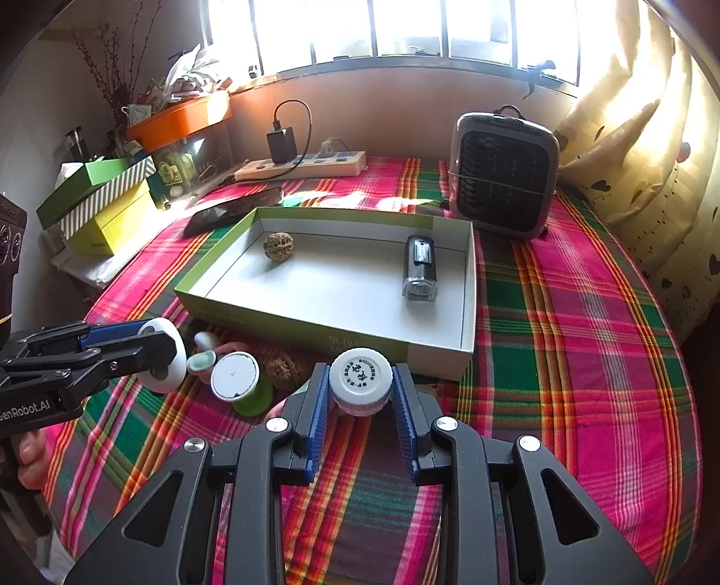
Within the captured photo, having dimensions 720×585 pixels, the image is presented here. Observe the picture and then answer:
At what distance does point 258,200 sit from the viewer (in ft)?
1.236

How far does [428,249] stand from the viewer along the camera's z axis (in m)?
0.234

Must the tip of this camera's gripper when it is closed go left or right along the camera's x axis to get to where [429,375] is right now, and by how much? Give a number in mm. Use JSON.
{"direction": "right", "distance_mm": 46}

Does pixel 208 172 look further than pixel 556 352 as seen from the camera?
Yes

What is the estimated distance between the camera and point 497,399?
0.156 m

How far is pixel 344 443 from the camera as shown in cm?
14.9

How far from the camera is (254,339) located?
0.686ft

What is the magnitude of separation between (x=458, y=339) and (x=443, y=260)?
90 mm

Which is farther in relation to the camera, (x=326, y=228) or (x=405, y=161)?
(x=405, y=161)

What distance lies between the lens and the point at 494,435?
0.140m

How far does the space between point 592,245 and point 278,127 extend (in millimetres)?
552

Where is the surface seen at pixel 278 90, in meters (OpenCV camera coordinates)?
(-0.183, -0.486, 0.482)

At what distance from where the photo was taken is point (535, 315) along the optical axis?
0.655ft

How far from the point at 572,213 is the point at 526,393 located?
0.347 metres

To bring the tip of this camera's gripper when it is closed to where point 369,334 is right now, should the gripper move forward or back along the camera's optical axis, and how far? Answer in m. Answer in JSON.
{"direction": "forward", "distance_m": 0.028}

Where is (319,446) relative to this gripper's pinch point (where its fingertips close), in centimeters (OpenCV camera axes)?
(-1.3, 0.9, -5.0)

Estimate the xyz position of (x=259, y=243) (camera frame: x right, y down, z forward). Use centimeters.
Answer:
(-11.4, -6.8, 30.4)

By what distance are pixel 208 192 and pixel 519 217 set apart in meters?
0.583

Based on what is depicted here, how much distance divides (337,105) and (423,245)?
0.455 metres

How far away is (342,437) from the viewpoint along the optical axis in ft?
0.499

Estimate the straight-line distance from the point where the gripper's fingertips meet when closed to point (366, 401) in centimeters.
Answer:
2.5

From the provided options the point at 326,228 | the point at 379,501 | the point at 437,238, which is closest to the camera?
the point at 379,501

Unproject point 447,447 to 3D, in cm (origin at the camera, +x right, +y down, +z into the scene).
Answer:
(2.7, 4.3, 7.1)

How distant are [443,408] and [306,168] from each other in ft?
1.425

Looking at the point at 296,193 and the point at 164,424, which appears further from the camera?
the point at 296,193

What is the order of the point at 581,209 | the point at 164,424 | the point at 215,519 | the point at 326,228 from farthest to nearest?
1. the point at 581,209
2. the point at 326,228
3. the point at 164,424
4. the point at 215,519

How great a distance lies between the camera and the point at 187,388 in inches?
7.10
